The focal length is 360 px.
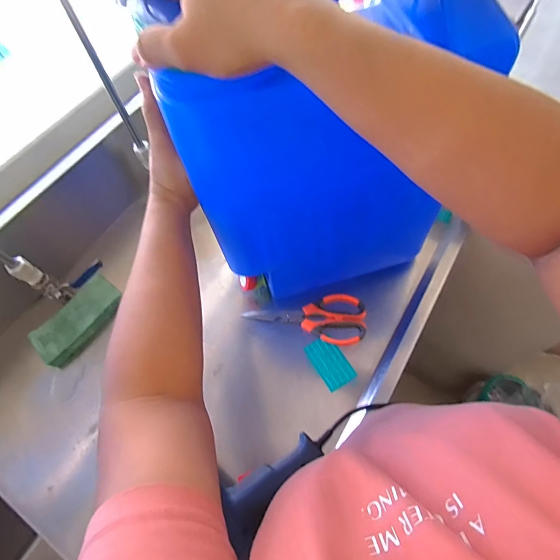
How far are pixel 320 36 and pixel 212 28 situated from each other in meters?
0.067

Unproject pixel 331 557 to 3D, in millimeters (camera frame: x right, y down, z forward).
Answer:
(28, 146, 187)

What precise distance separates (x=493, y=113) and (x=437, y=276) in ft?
1.391

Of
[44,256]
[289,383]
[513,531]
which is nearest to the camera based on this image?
[513,531]

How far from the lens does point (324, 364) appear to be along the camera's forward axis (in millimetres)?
556

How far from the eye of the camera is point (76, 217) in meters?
0.790

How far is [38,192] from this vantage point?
1.867 feet

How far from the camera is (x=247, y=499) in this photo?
1.412 feet

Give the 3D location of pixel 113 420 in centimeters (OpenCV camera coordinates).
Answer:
(-12.8, 10.8, 28.2)

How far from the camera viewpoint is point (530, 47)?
812mm

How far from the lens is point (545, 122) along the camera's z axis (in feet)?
0.611

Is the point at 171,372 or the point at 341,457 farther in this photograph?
the point at 171,372

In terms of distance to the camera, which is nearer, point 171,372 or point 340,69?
point 340,69

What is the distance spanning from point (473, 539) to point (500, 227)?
6.92 inches

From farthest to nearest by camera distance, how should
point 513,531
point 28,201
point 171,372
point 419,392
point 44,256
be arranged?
1. point 419,392
2. point 44,256
3. point 28,201
4. point 171,372
5. point 513,531

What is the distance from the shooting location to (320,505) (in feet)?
0.734

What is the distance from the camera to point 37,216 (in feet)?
2.363

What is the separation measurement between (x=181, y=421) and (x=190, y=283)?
0.475 ft

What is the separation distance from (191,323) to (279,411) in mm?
540

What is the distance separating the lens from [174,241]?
369 mm

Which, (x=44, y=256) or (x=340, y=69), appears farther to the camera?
(x=44, y=256)

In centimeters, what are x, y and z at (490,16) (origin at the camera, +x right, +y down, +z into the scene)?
(17.8, -22.2, 29.7)

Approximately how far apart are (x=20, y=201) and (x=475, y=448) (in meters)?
0.641
